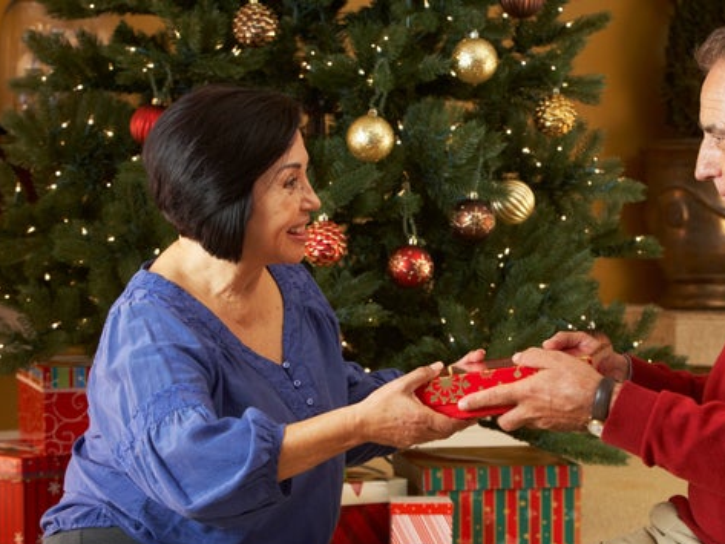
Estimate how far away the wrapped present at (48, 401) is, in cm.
330.7
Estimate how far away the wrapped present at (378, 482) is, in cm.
294.7
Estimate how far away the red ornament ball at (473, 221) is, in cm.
311.1
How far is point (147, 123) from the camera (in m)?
3.055
